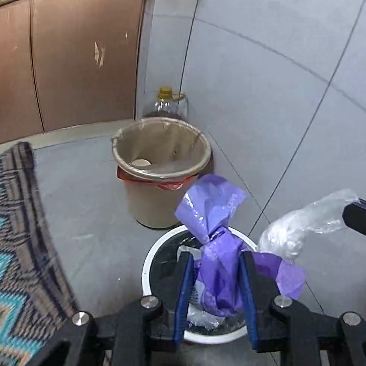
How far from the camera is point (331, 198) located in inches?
5.41

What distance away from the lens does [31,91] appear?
0.780 metres

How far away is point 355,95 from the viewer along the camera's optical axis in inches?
8.82

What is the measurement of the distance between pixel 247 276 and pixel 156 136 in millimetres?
695

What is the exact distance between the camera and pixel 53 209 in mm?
769

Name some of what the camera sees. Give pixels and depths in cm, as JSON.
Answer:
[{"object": "white bin", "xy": [160, 260], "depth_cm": 43.8}, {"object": "twisted purple wrapper", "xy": [216, 245], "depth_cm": 11.5}, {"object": "tan bin", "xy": [161, 170], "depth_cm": 56.4}]

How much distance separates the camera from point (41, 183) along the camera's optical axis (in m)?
0.846

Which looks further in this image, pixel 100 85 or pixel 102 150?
pixel 102 150

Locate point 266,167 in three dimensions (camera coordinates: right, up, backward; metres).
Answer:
(0.167, 0.032, -0.441)

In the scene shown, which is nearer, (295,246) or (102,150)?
(295,246)

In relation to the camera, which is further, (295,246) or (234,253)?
(295,246)

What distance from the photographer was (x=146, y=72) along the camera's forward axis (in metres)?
0.760

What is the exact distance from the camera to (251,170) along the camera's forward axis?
0.493 meters

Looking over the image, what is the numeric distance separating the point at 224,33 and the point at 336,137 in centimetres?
40.7

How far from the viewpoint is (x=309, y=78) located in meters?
0.294

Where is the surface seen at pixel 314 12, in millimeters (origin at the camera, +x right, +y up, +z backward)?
(190, 274, -242)

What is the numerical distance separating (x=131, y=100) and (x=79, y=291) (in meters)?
0.816

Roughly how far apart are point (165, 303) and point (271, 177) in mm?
399
